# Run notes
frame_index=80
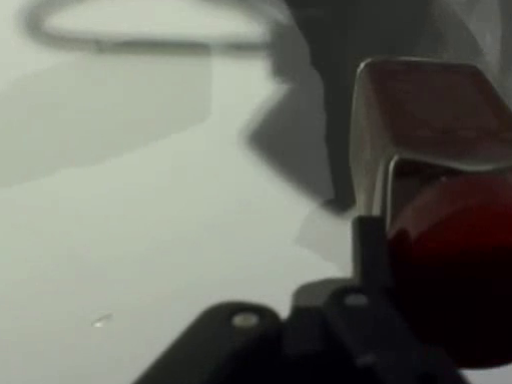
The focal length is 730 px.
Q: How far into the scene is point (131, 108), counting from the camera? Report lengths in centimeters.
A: I'd estimate 40.5 cm.
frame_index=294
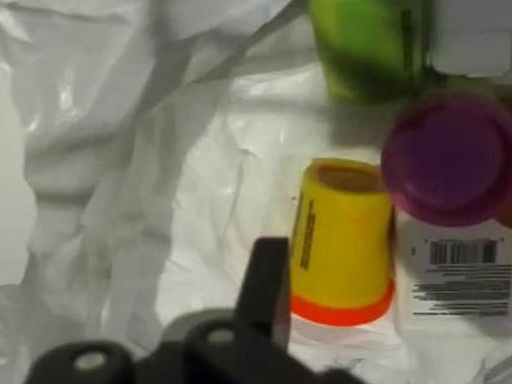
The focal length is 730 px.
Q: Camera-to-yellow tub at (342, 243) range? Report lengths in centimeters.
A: Roughly 28.7 cm.
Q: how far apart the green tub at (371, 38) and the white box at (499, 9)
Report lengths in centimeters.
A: ~4.6 cm
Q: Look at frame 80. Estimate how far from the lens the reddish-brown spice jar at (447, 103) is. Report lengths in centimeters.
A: Roughly 20.2 cm from the viewpoint.
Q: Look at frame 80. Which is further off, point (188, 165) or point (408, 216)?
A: Point (188, 165), it's more distant.
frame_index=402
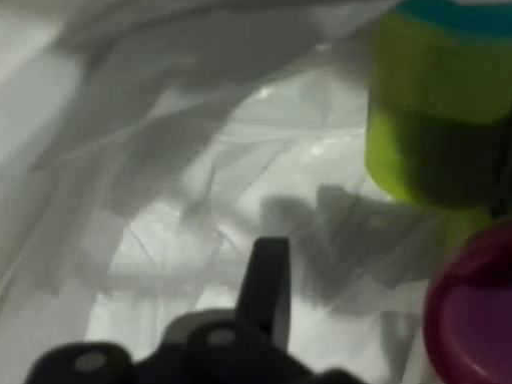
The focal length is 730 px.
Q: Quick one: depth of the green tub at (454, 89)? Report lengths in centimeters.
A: Estimated at 15.0 cm.
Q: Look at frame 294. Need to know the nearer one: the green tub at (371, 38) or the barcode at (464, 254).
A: The nearer one is the green tub.
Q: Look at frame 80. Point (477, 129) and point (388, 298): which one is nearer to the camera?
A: Point (388, 298) is nearer.
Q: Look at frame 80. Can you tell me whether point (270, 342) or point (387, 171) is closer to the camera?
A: Point (270, 342) is closer.
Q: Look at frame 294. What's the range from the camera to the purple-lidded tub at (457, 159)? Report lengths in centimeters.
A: 24.7 cm, roughly.
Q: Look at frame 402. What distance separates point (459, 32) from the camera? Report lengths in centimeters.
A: That's 14.0 cm.
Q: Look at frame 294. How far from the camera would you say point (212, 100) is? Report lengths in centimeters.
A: The camera is 29.6 cm from point (212, 100).
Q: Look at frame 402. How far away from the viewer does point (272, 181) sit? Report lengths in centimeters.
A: Roughly 20.8 cm from the viewpoint.
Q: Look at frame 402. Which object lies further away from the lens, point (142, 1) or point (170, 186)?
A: That would be point (170, 186).
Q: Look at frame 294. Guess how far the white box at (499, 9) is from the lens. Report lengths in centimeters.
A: 23.9 cm from the camera.
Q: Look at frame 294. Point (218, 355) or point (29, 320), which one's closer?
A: Point (218, 355).
